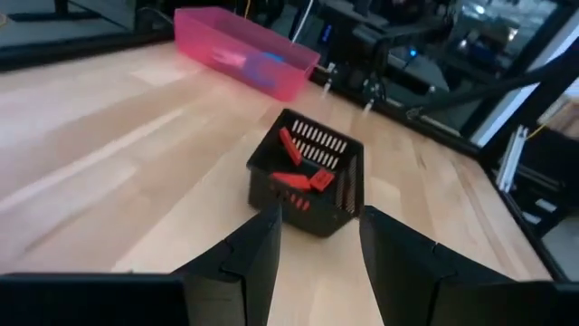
How far across, left or right, is the black tray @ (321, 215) from the jaws?
The sideways correction needed to align the end effector with the black tray is 0.6 inches right.
How far must the jaws travel forward to reach the level of the black tray?
Counting only the direction the gripper points, the black tray is ahead of the jaw tips by 5.5 inches.
